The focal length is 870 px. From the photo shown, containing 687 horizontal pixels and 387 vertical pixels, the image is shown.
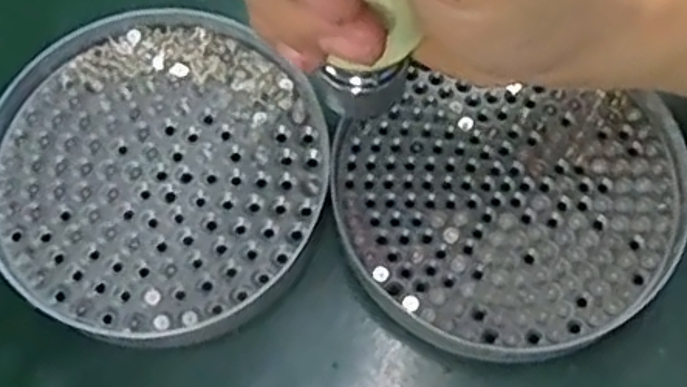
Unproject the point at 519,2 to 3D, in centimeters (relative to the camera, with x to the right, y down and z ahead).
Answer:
(3.7, -4.1, 18.5)

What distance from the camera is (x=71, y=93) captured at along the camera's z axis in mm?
306

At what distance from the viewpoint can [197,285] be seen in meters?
0.283

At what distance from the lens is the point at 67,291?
0.926ft

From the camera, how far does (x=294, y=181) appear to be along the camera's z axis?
0.962ft

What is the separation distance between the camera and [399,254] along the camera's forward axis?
0.932 ft

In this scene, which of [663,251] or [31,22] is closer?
[663,251]

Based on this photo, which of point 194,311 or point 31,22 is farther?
point 31,22

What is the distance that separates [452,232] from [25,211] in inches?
5.62

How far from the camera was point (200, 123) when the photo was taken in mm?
303

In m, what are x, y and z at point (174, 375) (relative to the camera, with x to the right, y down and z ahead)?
(-0.054, 0.058, 0.278)

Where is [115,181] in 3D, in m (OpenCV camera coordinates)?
(-0.077, -0.004, 0.295)

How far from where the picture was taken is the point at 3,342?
0.939 ft

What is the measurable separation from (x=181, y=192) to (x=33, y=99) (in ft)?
0.211

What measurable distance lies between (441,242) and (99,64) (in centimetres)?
13.6

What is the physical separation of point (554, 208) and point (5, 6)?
214mm

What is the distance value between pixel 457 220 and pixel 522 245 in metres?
0.023

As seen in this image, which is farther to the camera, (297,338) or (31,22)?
(31,22)

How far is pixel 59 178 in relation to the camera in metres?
0.296

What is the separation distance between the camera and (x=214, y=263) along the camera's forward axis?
0.935ft

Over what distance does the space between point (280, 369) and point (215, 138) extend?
0.082 m
